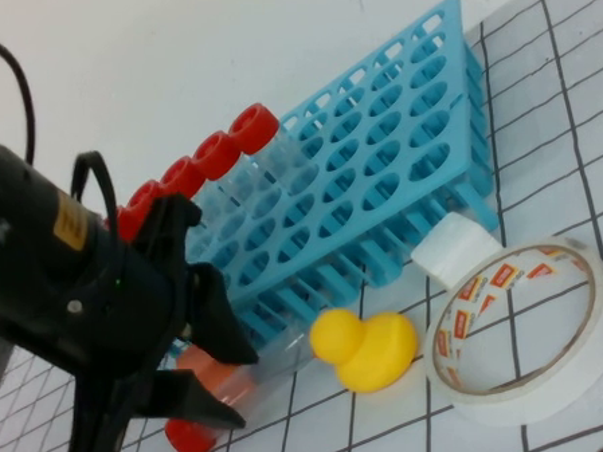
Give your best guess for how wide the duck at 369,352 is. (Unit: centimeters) 4.7 cm
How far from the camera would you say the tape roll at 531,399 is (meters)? 0.308 m
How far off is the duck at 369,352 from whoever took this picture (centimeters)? 36.8 cm
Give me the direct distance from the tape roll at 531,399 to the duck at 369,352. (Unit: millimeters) 84 mm
